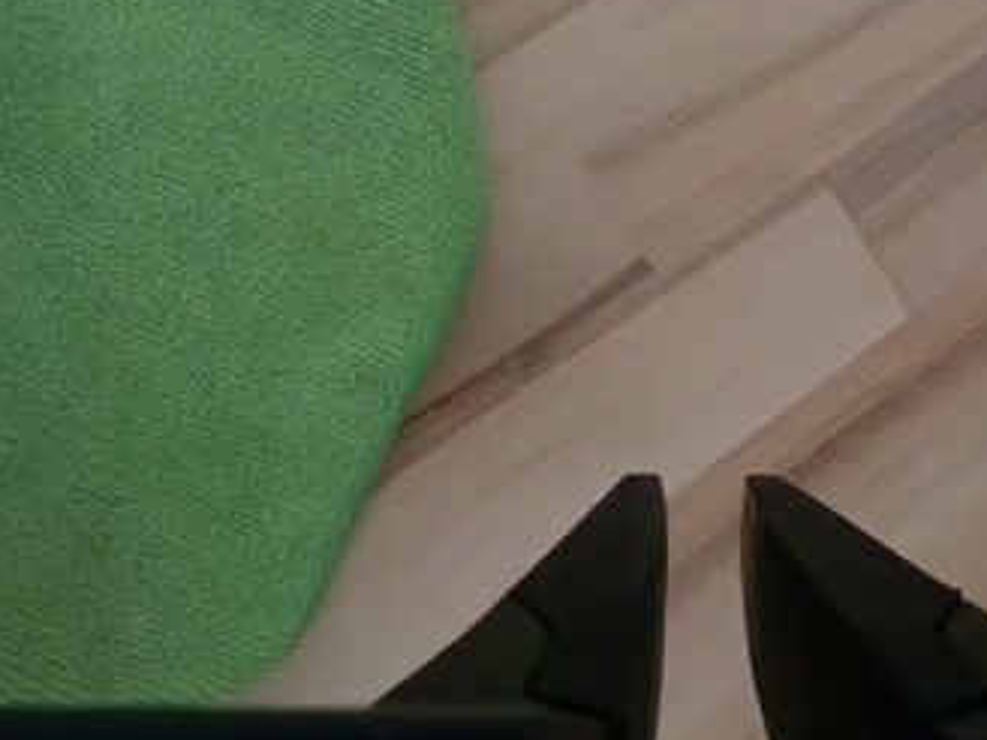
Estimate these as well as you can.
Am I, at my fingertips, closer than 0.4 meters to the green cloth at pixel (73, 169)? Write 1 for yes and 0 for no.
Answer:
1
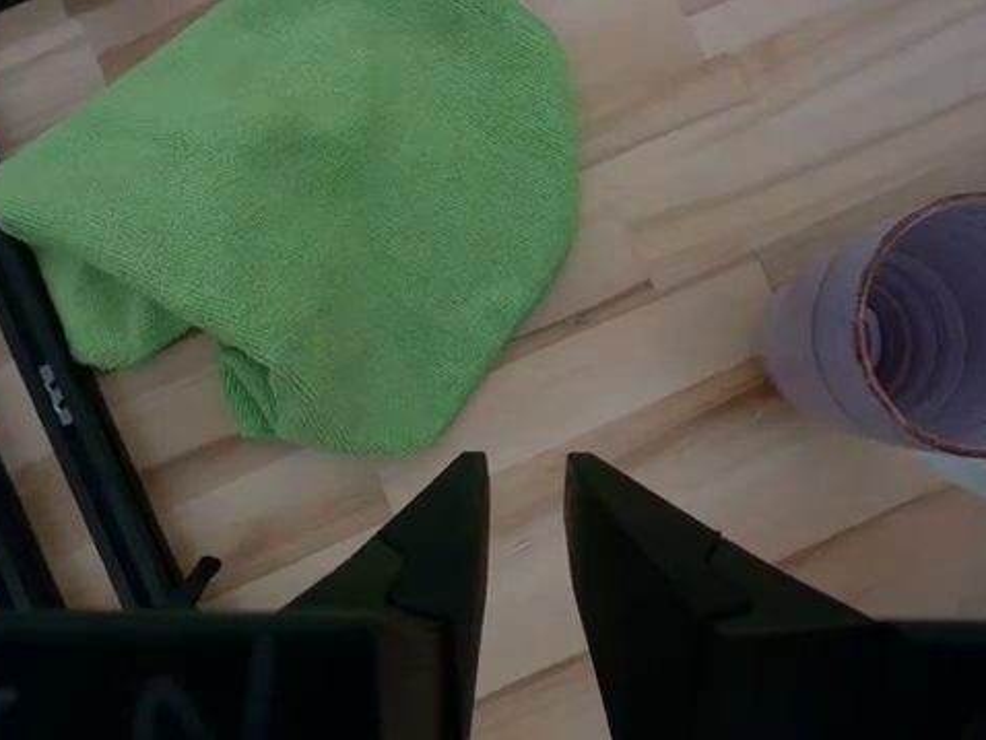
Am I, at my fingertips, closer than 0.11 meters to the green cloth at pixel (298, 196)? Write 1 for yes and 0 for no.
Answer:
0
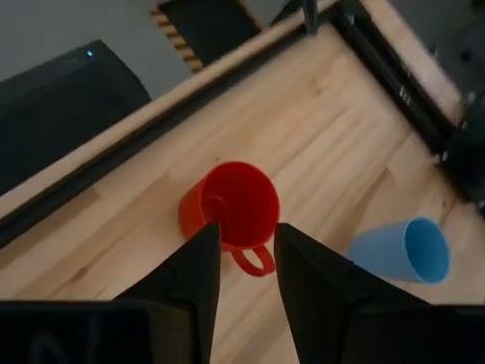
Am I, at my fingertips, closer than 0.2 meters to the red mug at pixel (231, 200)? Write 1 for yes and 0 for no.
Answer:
0
